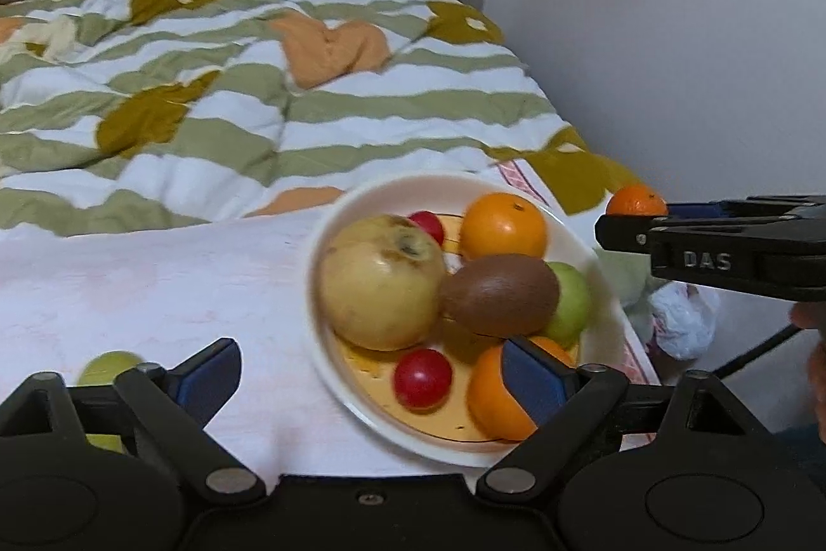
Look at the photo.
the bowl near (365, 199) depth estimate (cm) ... 30.3
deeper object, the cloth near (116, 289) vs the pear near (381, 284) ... cloth
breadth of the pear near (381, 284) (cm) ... 6.5
